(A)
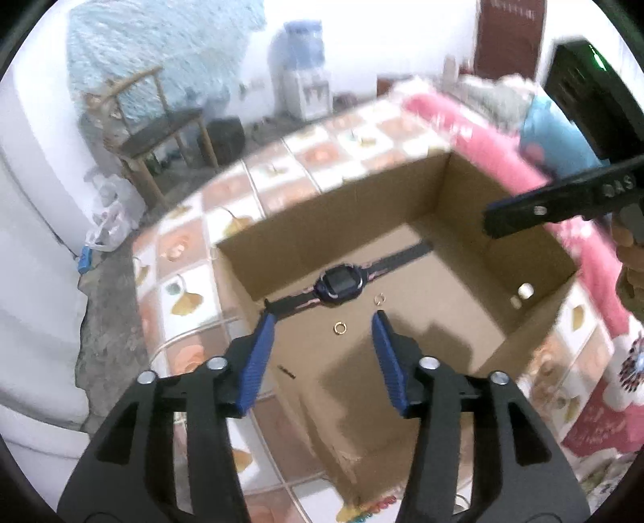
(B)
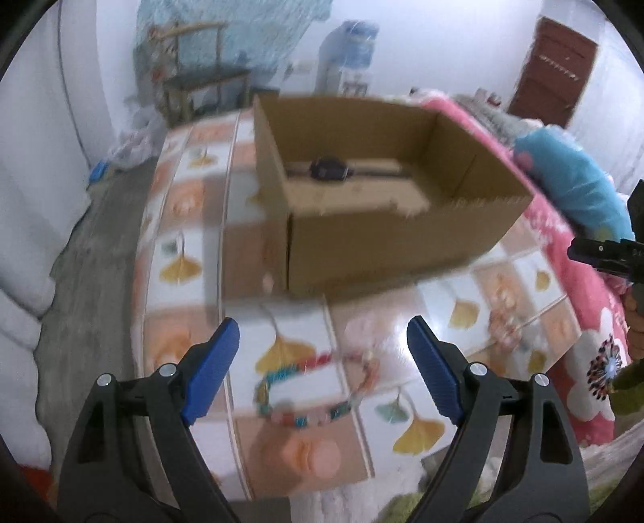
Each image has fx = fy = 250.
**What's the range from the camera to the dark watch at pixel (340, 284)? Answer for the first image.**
27.5 cm

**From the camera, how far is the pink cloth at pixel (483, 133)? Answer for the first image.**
43.4 cm

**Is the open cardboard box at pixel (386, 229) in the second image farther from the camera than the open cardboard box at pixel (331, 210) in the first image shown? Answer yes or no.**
no

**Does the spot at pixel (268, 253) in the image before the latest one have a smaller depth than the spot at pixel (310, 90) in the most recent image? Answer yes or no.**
yes

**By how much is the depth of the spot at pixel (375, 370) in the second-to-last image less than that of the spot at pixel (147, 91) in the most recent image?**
85.2 cm

